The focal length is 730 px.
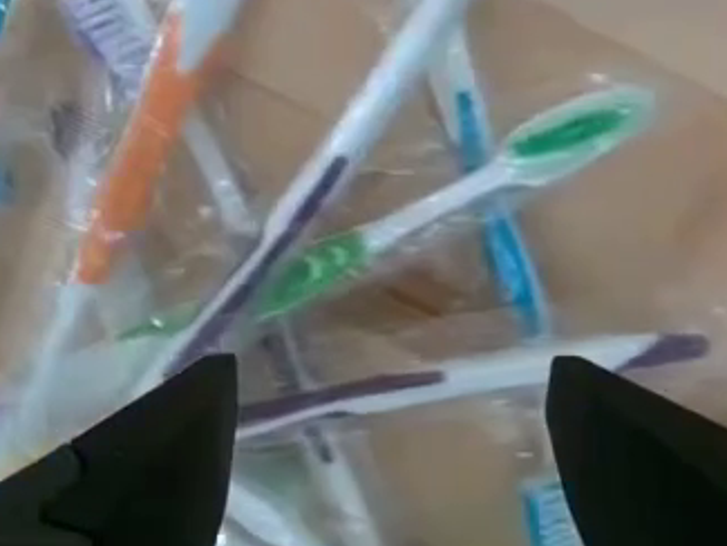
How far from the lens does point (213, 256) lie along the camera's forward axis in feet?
0.58

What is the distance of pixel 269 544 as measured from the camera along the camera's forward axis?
183 mm

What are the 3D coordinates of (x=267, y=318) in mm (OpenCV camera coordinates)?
(-23, 11, 174)

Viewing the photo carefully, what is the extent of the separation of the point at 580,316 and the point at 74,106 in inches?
5.13

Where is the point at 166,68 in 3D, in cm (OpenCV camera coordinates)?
(-4.2, -4.4, 15.3)

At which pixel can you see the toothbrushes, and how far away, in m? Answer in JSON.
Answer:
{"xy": [278, 238], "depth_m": 0.168}

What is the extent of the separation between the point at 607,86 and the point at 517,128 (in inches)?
0.85

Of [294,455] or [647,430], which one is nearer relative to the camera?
[647,430]

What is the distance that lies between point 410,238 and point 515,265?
0.084 feet

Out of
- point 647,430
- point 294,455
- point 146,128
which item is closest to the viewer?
point 647,430

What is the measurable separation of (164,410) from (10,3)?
115mm

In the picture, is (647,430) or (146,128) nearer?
(647,430)

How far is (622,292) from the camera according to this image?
177mm

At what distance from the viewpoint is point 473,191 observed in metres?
0.17

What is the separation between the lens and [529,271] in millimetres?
172

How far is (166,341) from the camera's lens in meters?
0.18

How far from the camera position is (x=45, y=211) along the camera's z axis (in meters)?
0.17

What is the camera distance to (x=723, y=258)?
17.4 cm
